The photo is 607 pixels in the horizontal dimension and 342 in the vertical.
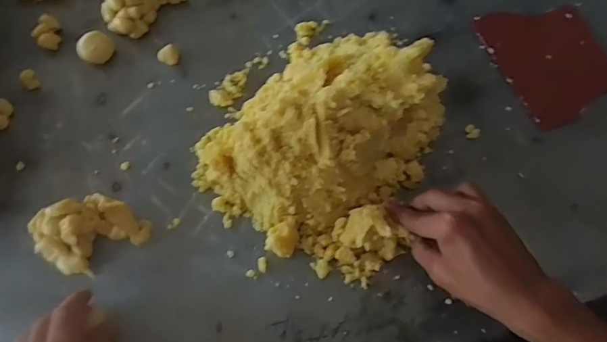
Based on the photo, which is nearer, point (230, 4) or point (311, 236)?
point (311, 236)

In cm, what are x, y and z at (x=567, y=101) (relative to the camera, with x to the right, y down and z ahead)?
(33.0, -8.7, 58.0)

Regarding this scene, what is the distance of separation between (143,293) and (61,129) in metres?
0.23

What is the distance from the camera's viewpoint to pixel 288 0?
2.028 feet

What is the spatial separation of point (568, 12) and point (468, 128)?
0.23 m

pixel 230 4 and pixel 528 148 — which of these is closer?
pixel 528 148

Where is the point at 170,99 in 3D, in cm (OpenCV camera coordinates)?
(-15.7, -8.5, 54.7)

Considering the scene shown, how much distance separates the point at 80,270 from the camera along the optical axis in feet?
1.48

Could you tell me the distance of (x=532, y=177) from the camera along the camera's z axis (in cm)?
48.8

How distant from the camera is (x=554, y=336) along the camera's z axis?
0.34 m

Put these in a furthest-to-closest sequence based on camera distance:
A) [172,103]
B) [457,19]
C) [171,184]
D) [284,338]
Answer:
[457,19] → [172,103] → [171,184] → [284,338]

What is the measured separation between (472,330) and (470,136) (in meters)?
0.21

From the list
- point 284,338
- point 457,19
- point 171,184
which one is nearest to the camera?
point 284,338

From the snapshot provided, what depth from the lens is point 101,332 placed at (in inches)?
15.94

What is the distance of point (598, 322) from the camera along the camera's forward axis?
339 mm

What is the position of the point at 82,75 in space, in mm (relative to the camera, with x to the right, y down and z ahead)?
(-269, -117, 567)

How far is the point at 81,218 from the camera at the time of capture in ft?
1.50

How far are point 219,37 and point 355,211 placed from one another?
29.7cm

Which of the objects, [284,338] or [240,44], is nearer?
[284,338]

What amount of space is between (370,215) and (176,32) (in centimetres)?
35.1

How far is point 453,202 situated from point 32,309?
0.40 m

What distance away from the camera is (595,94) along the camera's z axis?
54.5 cm

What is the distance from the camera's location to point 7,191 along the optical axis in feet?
1.62
